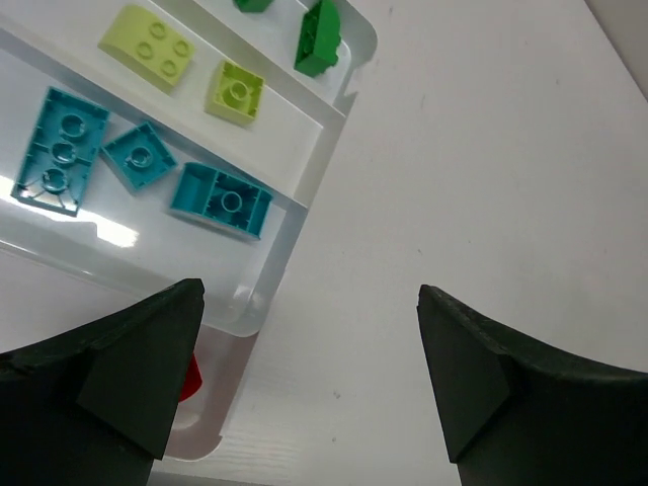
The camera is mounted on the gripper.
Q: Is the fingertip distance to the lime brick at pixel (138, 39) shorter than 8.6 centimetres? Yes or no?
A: no
